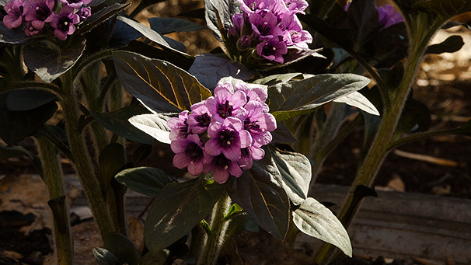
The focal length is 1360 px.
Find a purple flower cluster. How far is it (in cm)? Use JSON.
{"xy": [222, 131], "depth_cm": 65.1}
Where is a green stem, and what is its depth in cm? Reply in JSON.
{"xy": [382, 132], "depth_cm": 82.0}
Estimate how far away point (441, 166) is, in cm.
132.5
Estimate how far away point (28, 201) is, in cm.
100.5
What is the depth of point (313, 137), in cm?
86.3
